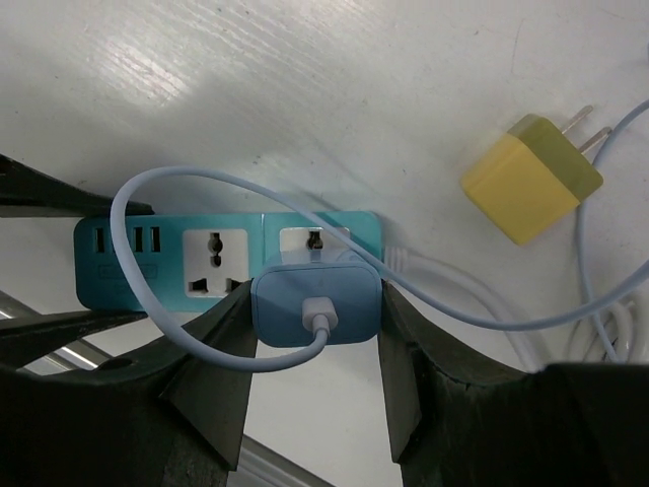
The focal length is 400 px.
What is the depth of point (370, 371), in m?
0.250
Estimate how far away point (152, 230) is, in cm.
19.7
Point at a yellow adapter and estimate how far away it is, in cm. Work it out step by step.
Location: (532, 178)
Opposite edges: (510, 128), (576, 205)
Apparent size = sqrt((576 - 510)^2 + (205 - 128)^2) = 101 px
Real size ≈ 4.4 cm
Depth = focal length * real size / apparent size = 400 * 4.4 / 101 = 17.4 cm
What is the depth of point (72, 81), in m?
0.208
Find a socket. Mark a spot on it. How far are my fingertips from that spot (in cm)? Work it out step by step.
Where the fingertips would meet: at (318, 291), depth ≈ 14.9 cm
Socket: at (215, 253), depth ≈ 19.3 cm
Ahead = object depth - fingertip depth = 19.3 - 14.9 = 4.4 cm
Right of the fingertips ≈ -5.1 cm
Down from the fingertips ≈ -1.3 cm
Straight-line distance = sqrt(ahead^2 + right^2 + down^2) = sqrt(4.4^2 + (-5.1)^2 + (-1.3)^2) = 6.9 cm
